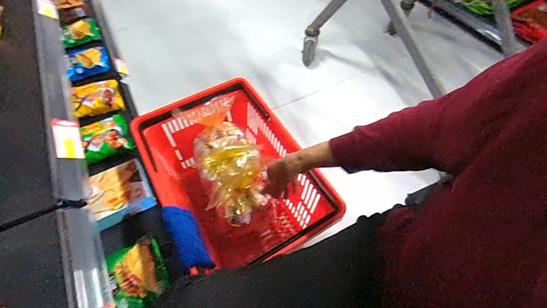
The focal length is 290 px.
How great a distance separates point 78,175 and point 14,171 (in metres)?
0.197

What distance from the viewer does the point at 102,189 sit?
74.7 centimetres

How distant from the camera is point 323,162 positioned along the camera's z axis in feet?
1.761

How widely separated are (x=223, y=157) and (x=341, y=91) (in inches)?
24.17

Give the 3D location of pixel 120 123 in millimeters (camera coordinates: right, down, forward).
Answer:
(-467, -92, 876)

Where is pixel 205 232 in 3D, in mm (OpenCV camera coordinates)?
(-186, 214, 783)

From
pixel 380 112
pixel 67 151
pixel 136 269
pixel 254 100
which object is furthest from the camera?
pixel 380 112

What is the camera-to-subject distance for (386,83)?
1.117 meters

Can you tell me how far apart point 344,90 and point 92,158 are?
0.875 metres

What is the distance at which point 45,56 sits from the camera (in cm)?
72.0

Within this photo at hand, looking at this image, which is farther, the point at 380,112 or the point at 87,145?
the point at 380,112

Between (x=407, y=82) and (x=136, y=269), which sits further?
(x=407, y=82)

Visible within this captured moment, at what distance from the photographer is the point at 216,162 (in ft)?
2.269

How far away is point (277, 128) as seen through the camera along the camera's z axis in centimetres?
73.0

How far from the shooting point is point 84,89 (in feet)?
3.046

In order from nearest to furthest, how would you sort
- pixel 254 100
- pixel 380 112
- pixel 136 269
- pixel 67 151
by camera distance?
1. pixel 67 151
2. pixel 136 269
3. pixel 254 100
4. pixel 380 112

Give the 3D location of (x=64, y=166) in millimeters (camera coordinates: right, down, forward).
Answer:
(-354, 21, 488)

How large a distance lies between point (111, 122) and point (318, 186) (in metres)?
0.646

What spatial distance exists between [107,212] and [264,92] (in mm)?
709

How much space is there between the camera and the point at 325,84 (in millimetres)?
1177

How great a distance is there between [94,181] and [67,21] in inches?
31.96

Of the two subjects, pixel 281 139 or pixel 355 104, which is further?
pixel 355 104

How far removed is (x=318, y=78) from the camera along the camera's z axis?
1.172m
